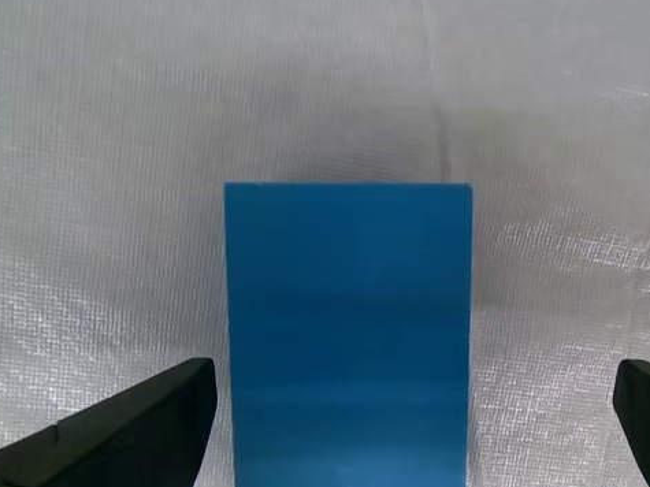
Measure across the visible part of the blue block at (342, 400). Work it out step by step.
Physical size: about 3.9 cm
Edge pixels: (231, 400), (468, 400)
Size in the image = 468 - 231 = 237 px
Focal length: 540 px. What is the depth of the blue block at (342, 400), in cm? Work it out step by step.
Distance from the camera = focal length * physical size / size in the image = 540 * 3.9 / 237 = 8.9 cm
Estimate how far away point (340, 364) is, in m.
0.088
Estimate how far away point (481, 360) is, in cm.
13.1
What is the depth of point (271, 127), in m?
0.120
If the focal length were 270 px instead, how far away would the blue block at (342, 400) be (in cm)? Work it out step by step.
Distance from the camera = focal length * physical size / size in the image = 270 * 3.9 / 237 = 4.4 cm
